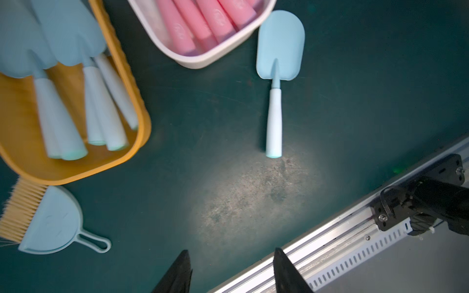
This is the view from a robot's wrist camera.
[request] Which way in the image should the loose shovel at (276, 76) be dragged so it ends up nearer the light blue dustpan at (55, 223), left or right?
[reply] left
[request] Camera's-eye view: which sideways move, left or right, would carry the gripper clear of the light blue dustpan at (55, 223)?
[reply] right
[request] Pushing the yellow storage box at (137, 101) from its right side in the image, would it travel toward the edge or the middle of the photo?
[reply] the edge
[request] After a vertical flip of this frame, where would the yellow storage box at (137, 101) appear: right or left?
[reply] left
